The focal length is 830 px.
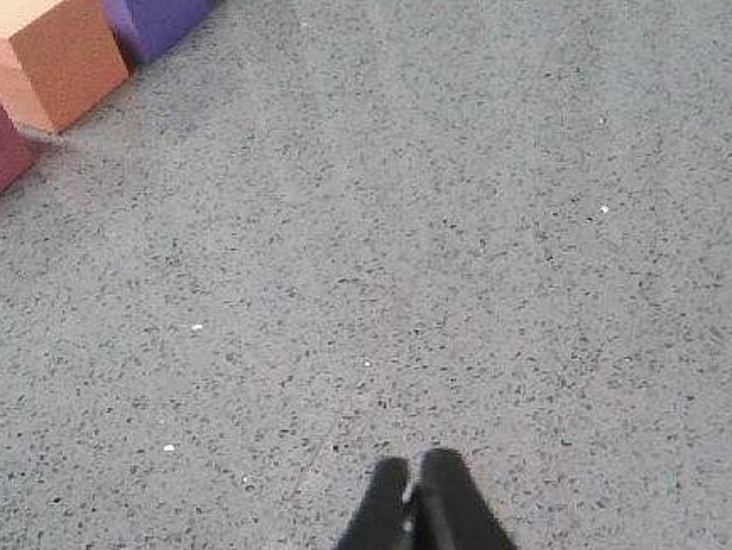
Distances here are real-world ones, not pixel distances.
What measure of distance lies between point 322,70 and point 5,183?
17.9 centimetres

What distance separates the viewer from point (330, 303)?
0.359 meters

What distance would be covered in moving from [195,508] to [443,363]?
0.107 meters

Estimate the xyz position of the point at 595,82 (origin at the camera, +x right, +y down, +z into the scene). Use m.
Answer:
(0.122, -0.102, 0.439)

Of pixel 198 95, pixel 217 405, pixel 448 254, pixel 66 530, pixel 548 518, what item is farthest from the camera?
pixel 198 95

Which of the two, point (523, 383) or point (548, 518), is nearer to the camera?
point (548, 518)

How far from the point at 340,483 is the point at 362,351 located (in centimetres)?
5.9

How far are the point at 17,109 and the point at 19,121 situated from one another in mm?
10

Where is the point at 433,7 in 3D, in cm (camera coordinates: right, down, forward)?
(4.2, -16.3, 51.2)

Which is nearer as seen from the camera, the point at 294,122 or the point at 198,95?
the point at 294,122

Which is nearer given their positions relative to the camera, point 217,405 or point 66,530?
point 66,530

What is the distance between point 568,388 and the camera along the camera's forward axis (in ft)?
1.020

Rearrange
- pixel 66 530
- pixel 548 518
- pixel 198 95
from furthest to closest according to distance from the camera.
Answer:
pixel 198 95, pixel 66 530, pixel 548 518

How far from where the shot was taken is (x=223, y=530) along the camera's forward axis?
29.4 cm

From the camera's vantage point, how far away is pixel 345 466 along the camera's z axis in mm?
303

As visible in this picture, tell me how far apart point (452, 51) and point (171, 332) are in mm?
233

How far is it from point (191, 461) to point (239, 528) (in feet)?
0.116

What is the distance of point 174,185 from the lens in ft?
1.410

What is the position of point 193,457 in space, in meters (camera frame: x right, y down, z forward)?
(-0.064, 0.068, 0.316)

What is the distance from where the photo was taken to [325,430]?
1.033 ft

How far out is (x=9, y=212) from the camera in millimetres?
434

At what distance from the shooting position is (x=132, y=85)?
1.635 ft

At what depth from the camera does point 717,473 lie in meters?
0.279
